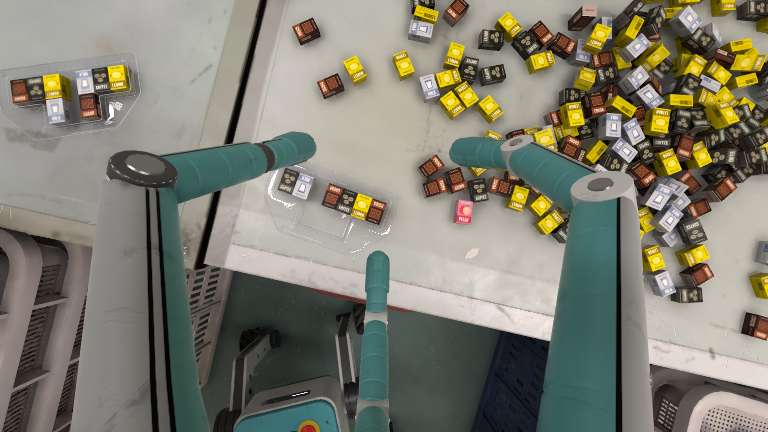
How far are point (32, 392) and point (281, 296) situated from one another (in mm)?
653

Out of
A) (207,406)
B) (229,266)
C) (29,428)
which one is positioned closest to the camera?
(229,266)

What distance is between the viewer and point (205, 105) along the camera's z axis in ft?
1.110

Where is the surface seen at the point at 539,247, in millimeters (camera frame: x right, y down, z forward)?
(177, 36, 347)

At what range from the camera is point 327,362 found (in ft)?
3.484

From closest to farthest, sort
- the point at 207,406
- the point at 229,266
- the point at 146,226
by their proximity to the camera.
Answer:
the point at 146,226 → the point at 229,266 → the point at 207,406

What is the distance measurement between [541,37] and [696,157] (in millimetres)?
214

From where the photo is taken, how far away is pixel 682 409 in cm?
44.5

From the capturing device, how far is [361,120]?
0.345 metres

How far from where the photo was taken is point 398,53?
338mm

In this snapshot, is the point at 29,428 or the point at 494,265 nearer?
the point at 494,265

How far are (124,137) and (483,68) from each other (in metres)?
0.402

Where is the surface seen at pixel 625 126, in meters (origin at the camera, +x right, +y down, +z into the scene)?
(0.259, -0.096, 0.327)

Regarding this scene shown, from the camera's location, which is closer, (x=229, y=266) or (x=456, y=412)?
(x=229, y=266)

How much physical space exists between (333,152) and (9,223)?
1.147ft

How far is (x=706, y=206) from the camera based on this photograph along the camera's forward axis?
34.5 cm

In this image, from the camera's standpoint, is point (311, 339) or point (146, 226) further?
point (311, 339)

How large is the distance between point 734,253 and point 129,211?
1.801ft

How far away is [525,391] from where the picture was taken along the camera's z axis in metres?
0.875

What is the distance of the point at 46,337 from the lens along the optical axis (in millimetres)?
432

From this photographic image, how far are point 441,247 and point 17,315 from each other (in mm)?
506

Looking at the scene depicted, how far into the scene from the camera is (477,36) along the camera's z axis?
0.355m

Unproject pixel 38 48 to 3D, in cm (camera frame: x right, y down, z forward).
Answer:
(-37.7, -18.3, 33.4)
